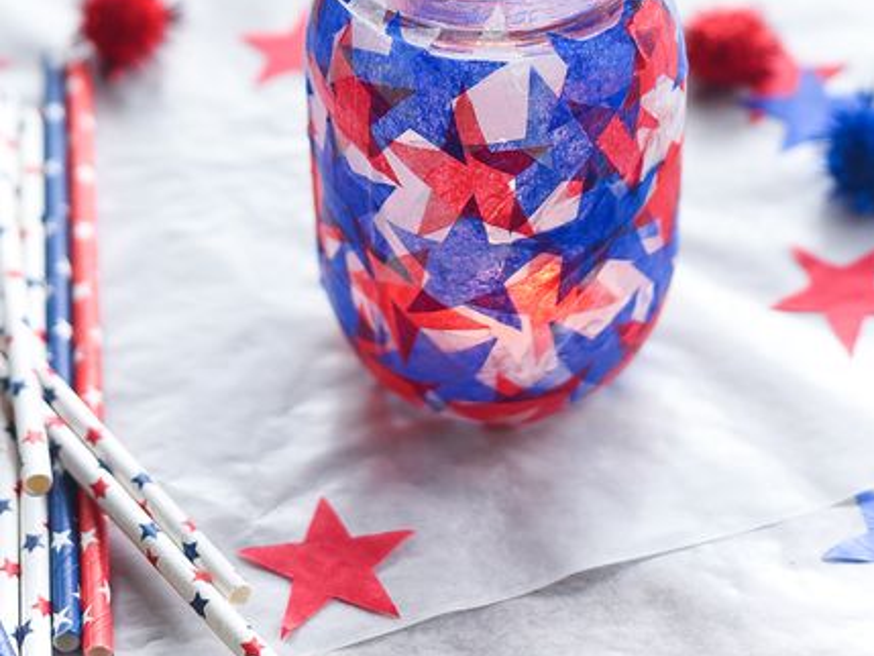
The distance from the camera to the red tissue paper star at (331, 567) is 54 centimetres.
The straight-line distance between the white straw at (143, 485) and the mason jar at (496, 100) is 11 centimetres.
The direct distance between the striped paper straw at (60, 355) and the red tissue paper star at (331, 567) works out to 8 centimetres.
